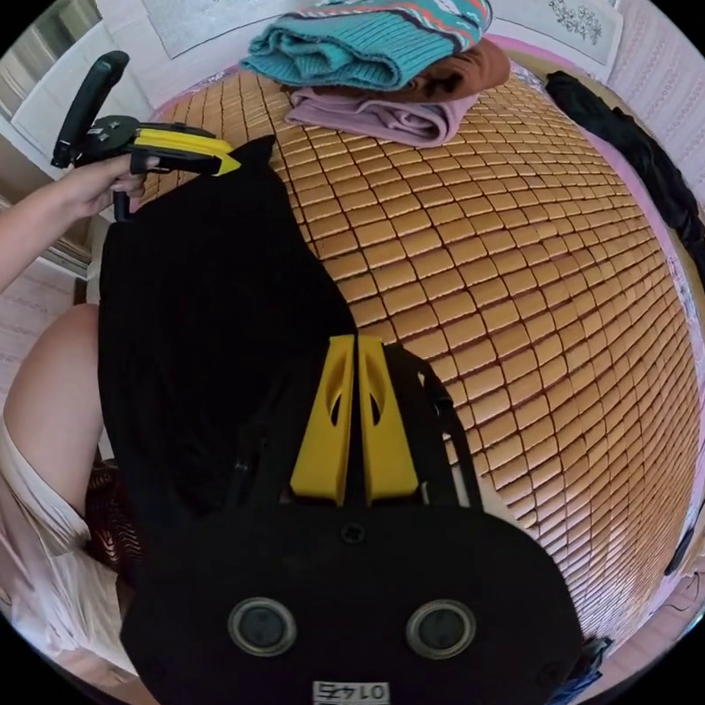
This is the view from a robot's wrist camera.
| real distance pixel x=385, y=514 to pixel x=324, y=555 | 1.6 cm. |
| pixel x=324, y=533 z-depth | 4.6 cm. |
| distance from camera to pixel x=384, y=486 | 6.1 cm. |
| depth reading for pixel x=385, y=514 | 4.9 cm. |
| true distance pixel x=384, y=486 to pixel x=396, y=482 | 0.3 cm. |
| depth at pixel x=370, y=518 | 4.8 cm. |
